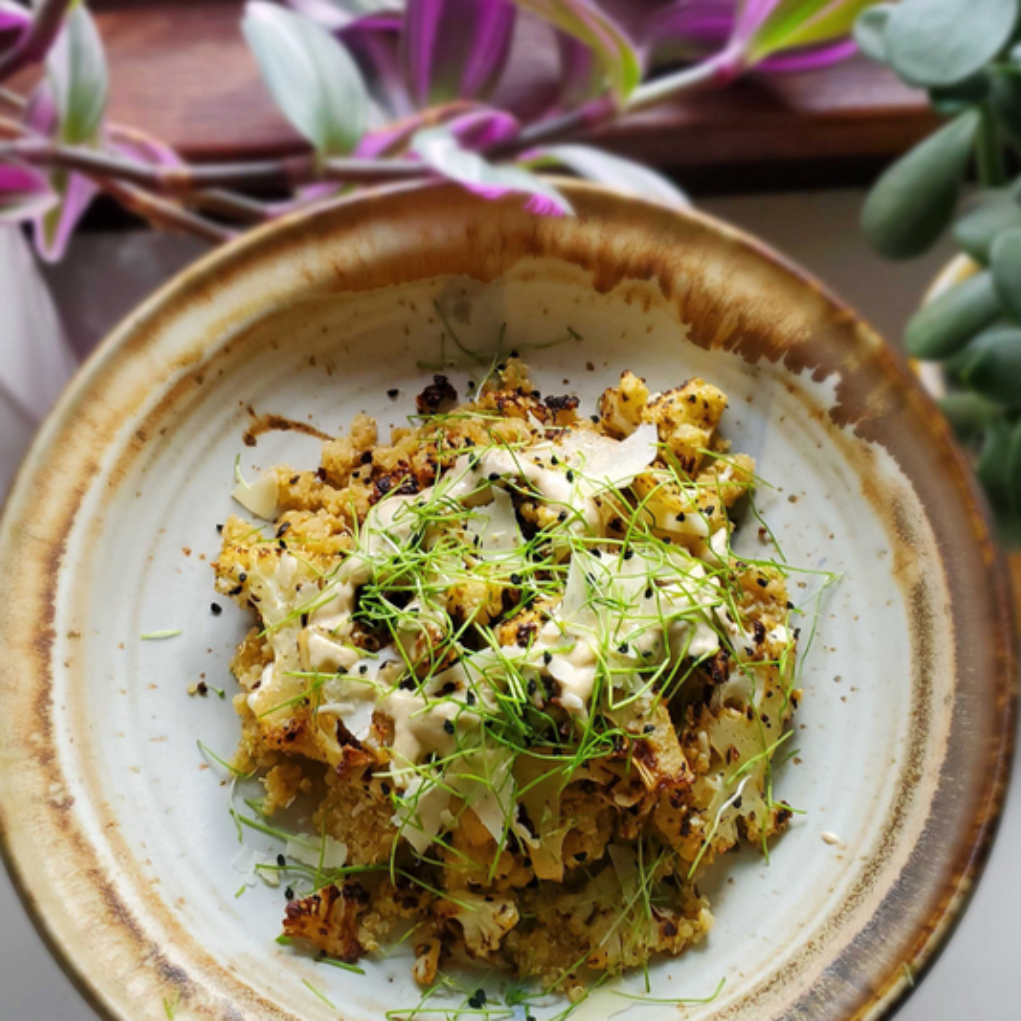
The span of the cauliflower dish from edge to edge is 6 inches.
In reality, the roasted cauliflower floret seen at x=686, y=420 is 1 inch wide.
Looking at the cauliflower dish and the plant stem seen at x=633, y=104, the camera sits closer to the cauliflower dish.
